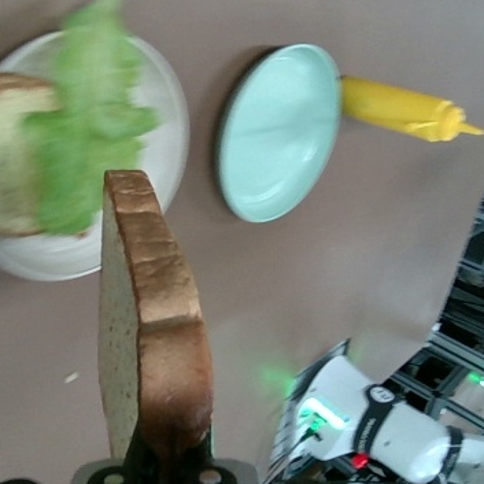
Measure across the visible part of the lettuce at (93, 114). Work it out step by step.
True size ≈ 15.5 cm
Edges: (45, 230), (127, 33)
Size in the image = sqrt((127 - 45)^2 + (230 - 33)^2) = 213 px
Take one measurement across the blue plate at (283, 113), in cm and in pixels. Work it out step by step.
True size ≈ 19.9 cm
Edges: (258, 222), (299, 44)
Size in the image = sqrt((299 - 258)^2 + (222 - 44)^2) = 183 px
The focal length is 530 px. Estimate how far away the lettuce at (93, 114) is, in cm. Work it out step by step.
Distance = focal length * true size / size in the image = 530 * 15.5 / 213 = 38.6 cm
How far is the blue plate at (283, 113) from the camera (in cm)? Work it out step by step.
Distance = focal length * true size / size in the image = 530 * 19.9 / 183 = 57.6 cm
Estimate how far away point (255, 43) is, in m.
0.537
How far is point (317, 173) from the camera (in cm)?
67.4
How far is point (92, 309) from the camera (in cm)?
51.5
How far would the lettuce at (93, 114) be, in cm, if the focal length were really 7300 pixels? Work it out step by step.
Distance = focal length * true size / size in the image = 7300 * 15.5 / 213 = 531.2 cm
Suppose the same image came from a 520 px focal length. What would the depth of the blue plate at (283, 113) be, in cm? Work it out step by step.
Distance = focal length * true size / size in the image = 520 * 19.9 / 183 = 56.5 cm
